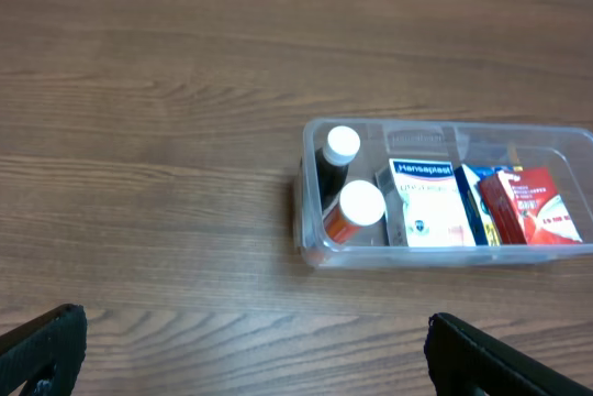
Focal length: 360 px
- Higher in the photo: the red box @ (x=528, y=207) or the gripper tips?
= the red box @ (x=528, y=207)
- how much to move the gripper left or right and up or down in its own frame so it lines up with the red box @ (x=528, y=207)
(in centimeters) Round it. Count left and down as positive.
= -28, 10
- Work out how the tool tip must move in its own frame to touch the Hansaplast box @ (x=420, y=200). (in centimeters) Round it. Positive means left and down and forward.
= -18, 10, 27
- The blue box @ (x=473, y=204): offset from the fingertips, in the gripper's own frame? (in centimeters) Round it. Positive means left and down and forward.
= -25, 11, 29
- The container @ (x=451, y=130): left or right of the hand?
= right
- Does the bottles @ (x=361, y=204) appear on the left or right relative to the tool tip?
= right
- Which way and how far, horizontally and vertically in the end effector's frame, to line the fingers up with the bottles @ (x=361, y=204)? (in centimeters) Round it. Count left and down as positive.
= -8, 5
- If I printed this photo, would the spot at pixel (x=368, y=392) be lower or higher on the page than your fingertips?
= lower
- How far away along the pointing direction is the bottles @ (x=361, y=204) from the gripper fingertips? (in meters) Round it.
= 0.16
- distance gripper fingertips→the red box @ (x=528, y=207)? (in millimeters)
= 392
